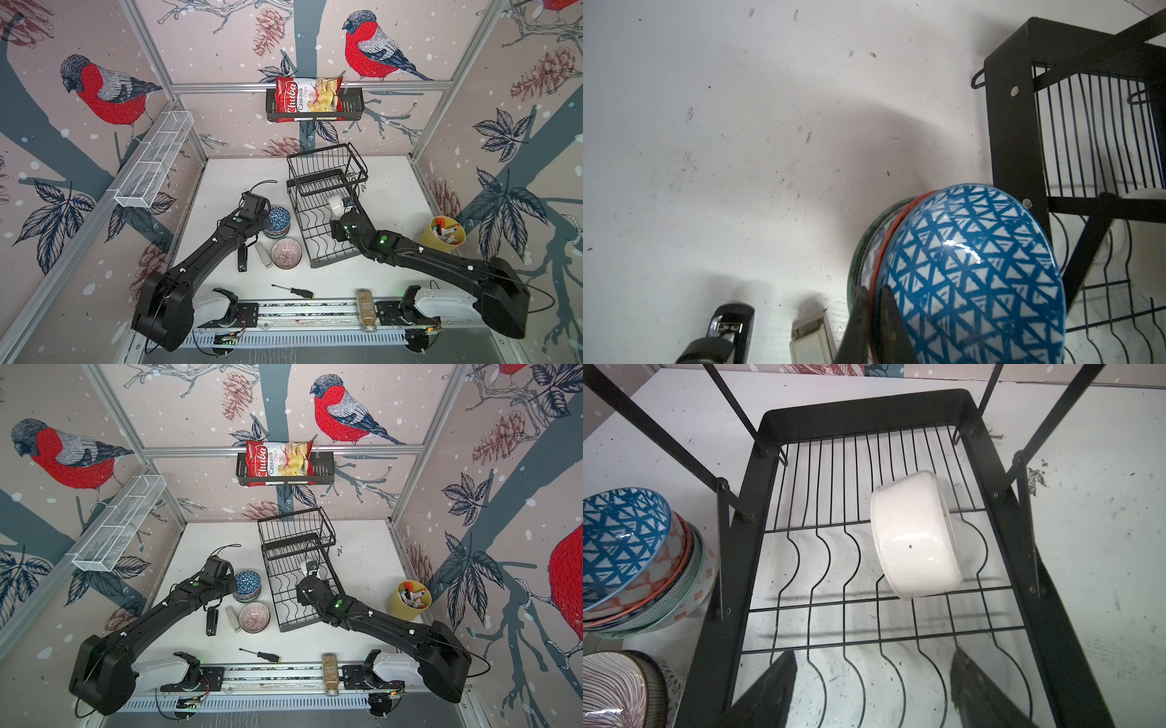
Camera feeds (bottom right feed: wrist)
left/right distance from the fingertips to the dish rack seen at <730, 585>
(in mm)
135 millimetres to the left

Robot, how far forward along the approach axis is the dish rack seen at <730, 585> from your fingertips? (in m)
0.099 metres

